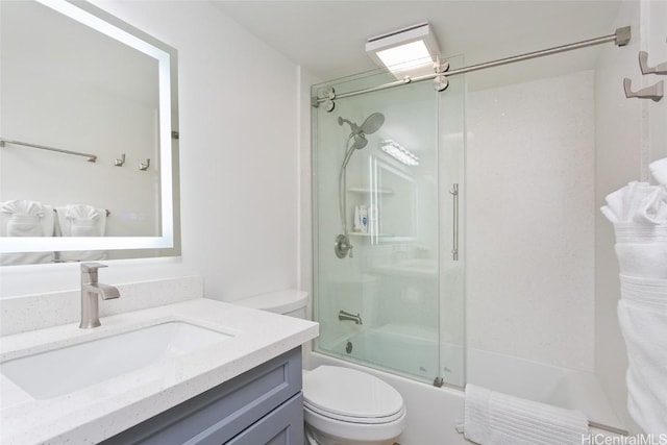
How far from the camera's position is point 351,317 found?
2.20m

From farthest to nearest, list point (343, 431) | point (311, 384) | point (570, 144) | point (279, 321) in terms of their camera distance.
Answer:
point (570, 144), point (311, 384), point (343, 431), point (279, 321)

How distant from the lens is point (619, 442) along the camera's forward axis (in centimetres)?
128

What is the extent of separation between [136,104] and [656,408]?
173cm

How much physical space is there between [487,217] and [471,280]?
0.49 metres

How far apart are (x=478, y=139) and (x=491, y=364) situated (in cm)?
161

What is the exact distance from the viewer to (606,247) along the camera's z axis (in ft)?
5.72

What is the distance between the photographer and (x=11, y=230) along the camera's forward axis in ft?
2.94

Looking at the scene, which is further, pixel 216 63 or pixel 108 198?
pixel 216 63

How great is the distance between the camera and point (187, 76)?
1.39 m

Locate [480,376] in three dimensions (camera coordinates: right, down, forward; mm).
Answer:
(1013, 1060, 2191)

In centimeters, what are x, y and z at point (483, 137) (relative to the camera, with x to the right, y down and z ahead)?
(111, -64, 237)

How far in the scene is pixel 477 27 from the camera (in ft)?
5.35

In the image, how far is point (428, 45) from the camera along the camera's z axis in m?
1.69

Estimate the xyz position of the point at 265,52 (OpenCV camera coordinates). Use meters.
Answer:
(-0.39, -0.97, 1.82)

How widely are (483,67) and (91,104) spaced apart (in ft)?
5.72

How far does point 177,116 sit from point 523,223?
222 centimetres

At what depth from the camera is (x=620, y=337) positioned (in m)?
1.43

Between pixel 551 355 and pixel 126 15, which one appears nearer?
pixel 126 15

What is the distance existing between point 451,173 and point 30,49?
1.85m

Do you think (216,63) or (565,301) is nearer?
(216,63)

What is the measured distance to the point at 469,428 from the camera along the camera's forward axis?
59.1 inches

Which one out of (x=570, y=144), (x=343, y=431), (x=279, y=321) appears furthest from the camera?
(x=570, y=144)
